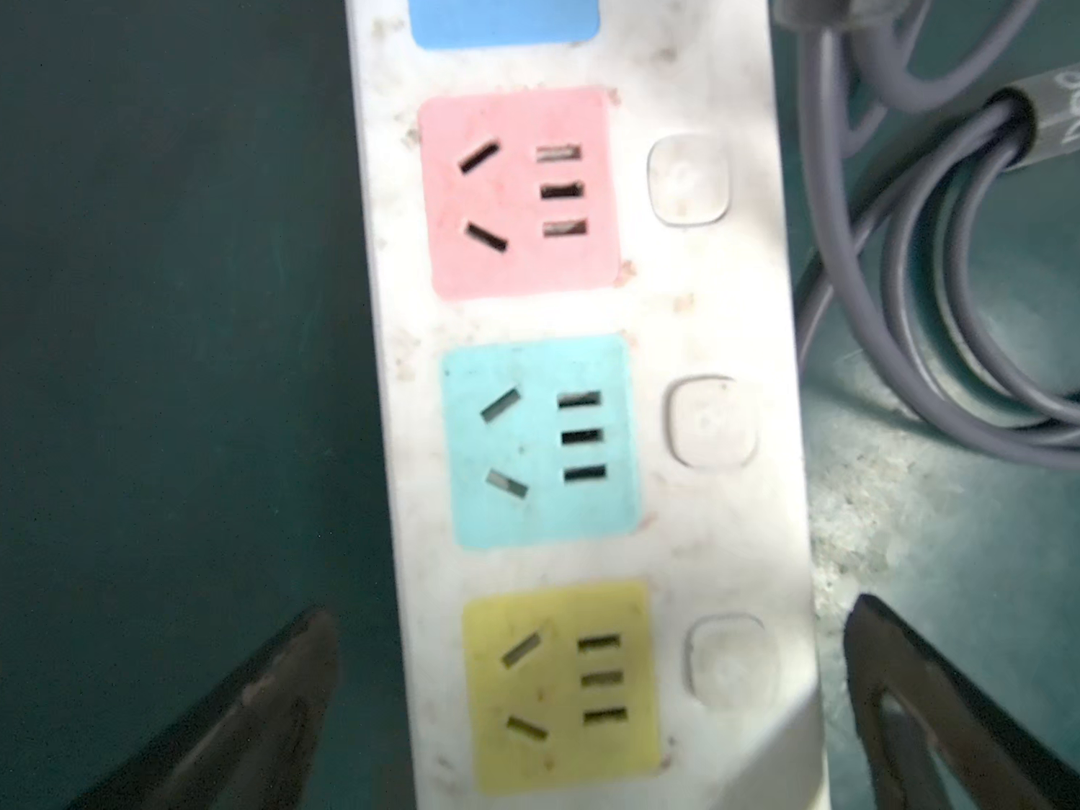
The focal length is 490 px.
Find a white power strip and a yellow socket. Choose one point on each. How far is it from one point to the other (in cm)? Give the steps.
White power strip: pixel (712, 305), depth ≈ 8.8 cm
Yellow socket: pixel (560, 684), depth ≈ 8.6 cm
Gap across the image ≈ 6.9 cm
Depth gap = 8.8 - 8.6 = 0.2 cm
Distance = √(gap across the image² + depth gap²) = √(6.9² + 0.2²) = 6.9 cm
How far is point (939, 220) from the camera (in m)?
0.124
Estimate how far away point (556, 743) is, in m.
0.086
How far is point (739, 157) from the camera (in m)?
0.088
